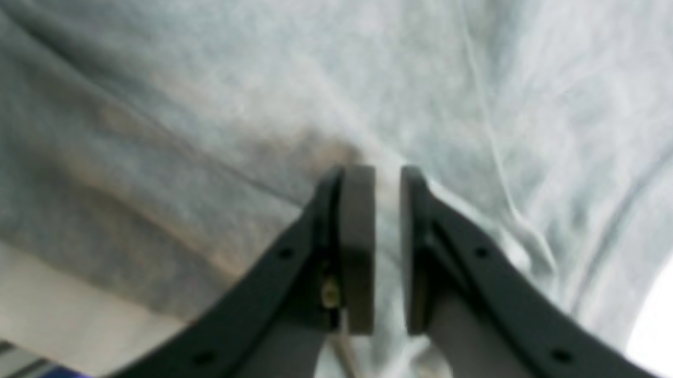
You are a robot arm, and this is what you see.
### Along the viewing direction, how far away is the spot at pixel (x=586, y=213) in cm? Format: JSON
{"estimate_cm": 15.1}

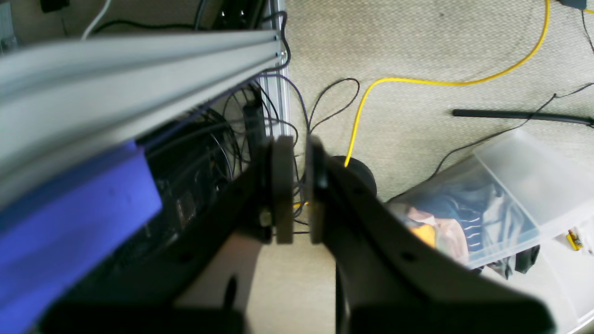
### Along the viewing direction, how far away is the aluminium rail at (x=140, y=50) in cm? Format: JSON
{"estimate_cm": 17.3}

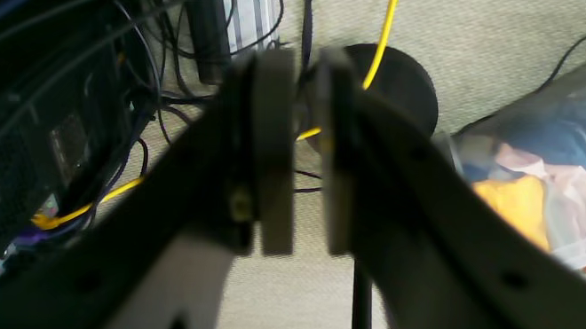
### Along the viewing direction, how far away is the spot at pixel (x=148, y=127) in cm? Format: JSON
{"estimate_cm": 79.8}

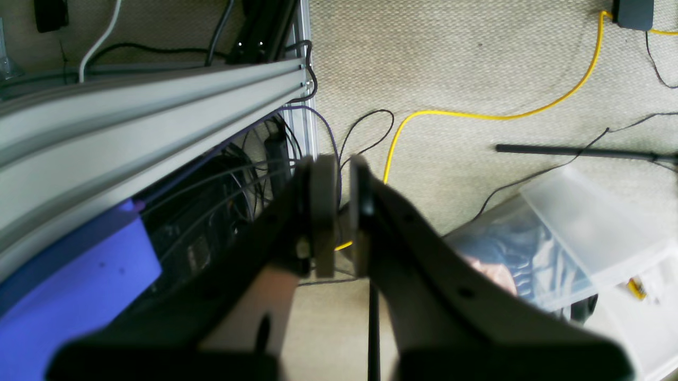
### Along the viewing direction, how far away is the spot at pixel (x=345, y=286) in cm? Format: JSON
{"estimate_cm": 87.6}

